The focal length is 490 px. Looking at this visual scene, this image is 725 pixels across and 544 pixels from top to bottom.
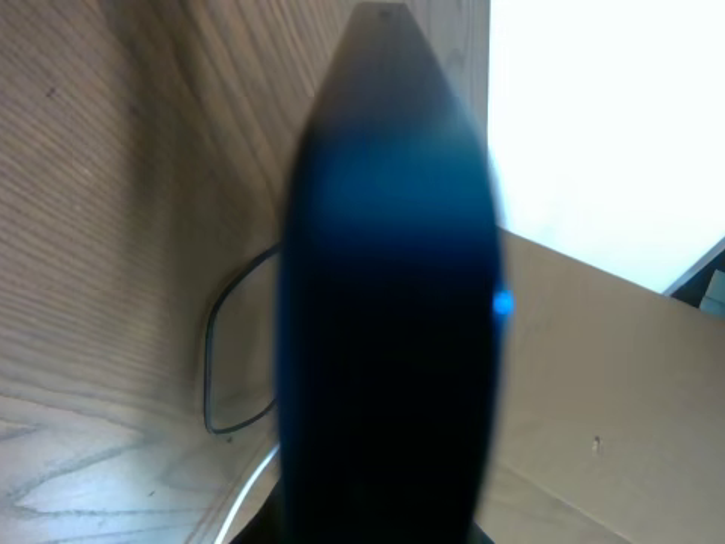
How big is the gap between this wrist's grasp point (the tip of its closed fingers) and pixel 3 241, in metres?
0.191

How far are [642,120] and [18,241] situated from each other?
629 mm

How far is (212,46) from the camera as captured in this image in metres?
0.249

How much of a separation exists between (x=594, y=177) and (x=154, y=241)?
2.136 feet

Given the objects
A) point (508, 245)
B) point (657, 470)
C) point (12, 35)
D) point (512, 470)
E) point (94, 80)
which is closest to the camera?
point (512, 470)

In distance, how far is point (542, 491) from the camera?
0.067 meters

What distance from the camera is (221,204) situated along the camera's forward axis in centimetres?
31.1

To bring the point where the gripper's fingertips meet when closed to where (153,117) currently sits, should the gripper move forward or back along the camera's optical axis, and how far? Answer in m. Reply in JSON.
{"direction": "forward", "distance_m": 0.144}

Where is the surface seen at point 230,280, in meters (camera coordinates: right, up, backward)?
(-0.096, -0.006, -0.356)

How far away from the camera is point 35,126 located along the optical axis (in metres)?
0.194

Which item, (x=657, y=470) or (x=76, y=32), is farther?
(x=657, y=470)

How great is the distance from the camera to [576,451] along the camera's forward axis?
2.710 feet

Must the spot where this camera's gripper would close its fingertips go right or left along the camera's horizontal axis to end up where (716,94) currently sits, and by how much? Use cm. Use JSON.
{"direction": "right", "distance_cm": 36.4}

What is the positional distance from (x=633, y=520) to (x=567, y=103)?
2.126ft

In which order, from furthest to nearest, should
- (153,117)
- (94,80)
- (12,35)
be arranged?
(153,117)
(94,80)
(12,35)

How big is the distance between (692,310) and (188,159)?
35.91 inches

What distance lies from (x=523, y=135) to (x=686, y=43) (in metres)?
0.271

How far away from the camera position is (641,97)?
55.0 centimetres

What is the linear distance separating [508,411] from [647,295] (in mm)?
334

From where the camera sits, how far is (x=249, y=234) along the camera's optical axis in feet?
1.158

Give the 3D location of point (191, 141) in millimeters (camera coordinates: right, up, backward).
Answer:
(-93, 71, -267)

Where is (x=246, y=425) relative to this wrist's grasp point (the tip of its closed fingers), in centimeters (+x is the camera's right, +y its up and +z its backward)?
(-11.6, -12.0, -39.7)

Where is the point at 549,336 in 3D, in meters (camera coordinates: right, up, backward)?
(0.347, -0.119, -0.909)

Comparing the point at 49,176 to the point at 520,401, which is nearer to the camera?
the point at 49,176

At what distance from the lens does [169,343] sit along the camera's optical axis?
0.328m

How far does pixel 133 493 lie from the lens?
374 mm
